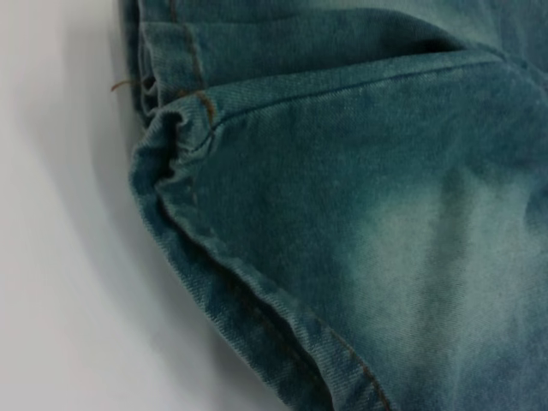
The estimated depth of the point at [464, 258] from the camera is 27 centimeters.
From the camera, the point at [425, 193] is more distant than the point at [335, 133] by 4 centimeters.
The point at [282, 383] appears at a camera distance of 18 centimeters.
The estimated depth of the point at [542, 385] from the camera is 29 centimeters.
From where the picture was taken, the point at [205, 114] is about 17 centimeters away.
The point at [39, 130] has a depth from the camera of 17 centimeters.
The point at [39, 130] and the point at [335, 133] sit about 12 centimeters from each other.
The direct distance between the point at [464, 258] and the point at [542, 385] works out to 9 centimeters.
